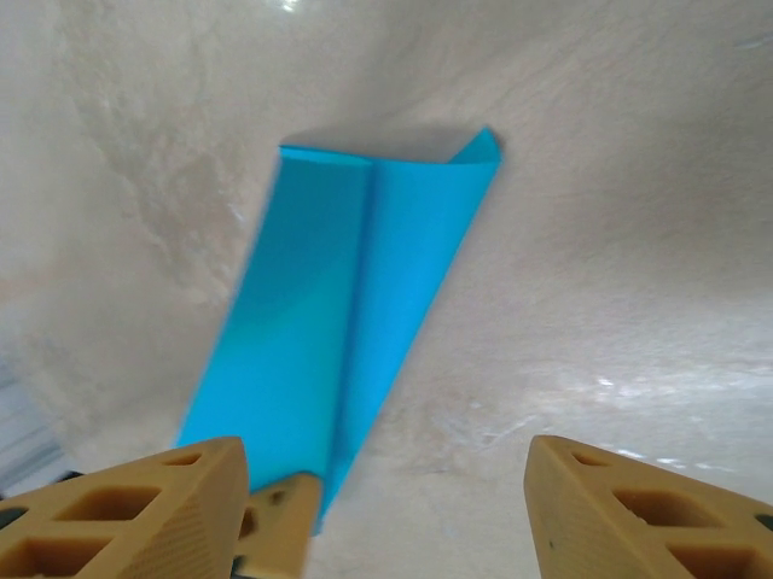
In the wrist cam, what up/down offset separates the end effector's pointing axis from the blue sheet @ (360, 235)? -> The TCP, moving up or down in the tool frame to center on the blue sheet, needs to go 1.5 centimetres up.
How deep is the blue sheet relative to the fingertips, in the gripper's pointing direction? -> The approach-axis offset between the TCP and the blue sheet is 8.3 centimetres.
Q: lateral offset of the blue sheet from the end effector's fingertips. -> To be in line with the blue sheet, the fingertips should slide 1.0 centimetres left.
